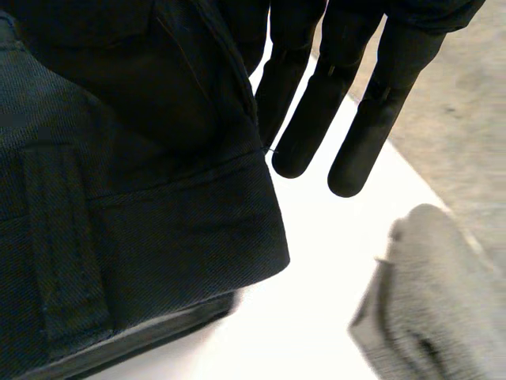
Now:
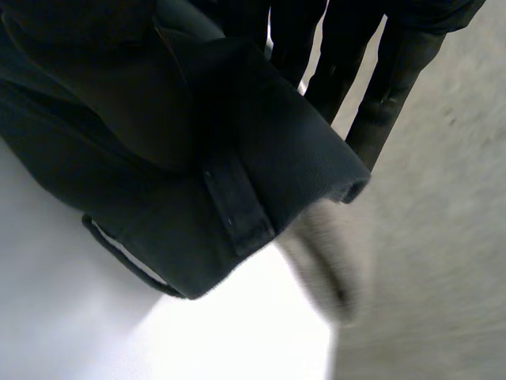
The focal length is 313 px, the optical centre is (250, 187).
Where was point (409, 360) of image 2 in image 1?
out of view
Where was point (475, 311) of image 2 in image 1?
out of view
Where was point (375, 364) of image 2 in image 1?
out of view
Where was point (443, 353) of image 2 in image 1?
out of view
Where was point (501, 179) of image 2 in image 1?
out of view
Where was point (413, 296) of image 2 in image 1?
out of view
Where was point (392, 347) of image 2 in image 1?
out of view
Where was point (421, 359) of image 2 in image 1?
out of view
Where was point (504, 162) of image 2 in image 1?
out of view
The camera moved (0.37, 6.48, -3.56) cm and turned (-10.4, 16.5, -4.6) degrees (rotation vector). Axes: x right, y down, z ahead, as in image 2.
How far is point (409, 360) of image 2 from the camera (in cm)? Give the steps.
Match in image 1: out of view, so can't triangulate
Depth by eye ~ 89.2 cm
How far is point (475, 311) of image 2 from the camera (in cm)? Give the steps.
Match in image 1: out of view, so can't triangulate
Depth by eye ~ 74.9 cm
